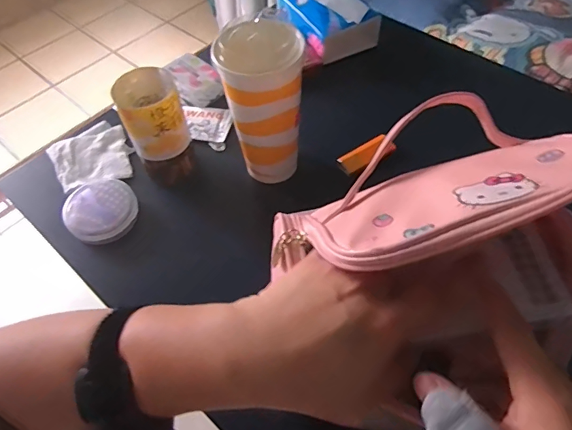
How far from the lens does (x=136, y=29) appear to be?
197.5 centimetres

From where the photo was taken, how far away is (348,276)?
0.884 feet

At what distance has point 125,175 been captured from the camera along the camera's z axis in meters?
0.554

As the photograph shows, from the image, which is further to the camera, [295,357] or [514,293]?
[514,293]

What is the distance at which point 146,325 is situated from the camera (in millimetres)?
284

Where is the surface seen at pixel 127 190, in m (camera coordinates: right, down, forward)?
(-0.183, -0.029, 0.522)

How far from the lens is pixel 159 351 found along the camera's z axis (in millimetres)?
268

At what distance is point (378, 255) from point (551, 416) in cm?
11.1

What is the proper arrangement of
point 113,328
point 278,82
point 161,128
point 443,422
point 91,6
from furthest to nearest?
1. point 91,6
2. point 161,128
3. point 278,82
4. point 113,328
5. point 443,422

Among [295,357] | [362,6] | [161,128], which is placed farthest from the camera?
[362,6]

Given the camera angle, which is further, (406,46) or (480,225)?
(406,46)

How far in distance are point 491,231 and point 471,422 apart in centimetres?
9.2

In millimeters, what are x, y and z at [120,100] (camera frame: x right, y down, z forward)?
(-175, -121, 478)

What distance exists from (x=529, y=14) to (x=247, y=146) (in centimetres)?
107.0

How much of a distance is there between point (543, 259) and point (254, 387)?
0.208 meters

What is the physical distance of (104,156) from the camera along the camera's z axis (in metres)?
0.574

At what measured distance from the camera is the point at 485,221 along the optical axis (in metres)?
0.225

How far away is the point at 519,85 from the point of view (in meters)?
0.705

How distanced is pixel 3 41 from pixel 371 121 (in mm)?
1810

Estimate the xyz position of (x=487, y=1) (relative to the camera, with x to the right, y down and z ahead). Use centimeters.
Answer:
(57.4, -60.5, 127.2)

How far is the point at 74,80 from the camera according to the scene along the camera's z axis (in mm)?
1806

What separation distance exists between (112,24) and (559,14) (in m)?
1.713

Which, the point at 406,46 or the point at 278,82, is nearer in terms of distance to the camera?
the point at 278,82
